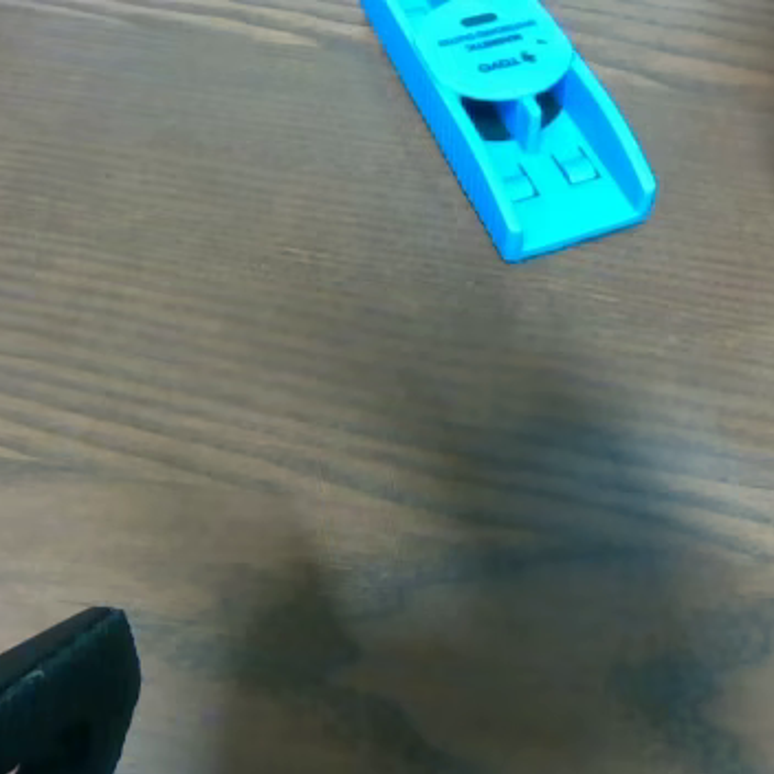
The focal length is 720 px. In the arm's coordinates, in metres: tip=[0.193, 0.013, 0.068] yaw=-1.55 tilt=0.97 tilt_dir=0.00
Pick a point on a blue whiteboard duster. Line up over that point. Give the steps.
Blue whiteboard duster: at (542, 152)
Where the gripper would land: (445, 710)
Gap right in the image: about 0.028 m
Gap up in the image: about 0.170 m
Image right, in the arm's axes = (cos(yaw), sin(yaw)) = (cos(-1.55), sin(-1.55)) = (0.021, -1.000)
Image up, in the arm's axes = (-sin(yaw), cos(yaw)) = (1.000, 0.021)
Move = gap right * image right + gap up * image up = 0.028 * (0.021, -1.000) + 0.170 * (1.000, 0.021) = (0.171, -0.024) m
New position = tip + move = (0.193, 0.013) + (0.171, -0.024) = (0.364, -0.011) m
Distance to move = sqrt(0.171^2 + (-0.024)^2) = 0.173 m
Lined up to begin with (within 0.02 m)? 0.173 >= 0.02, so no
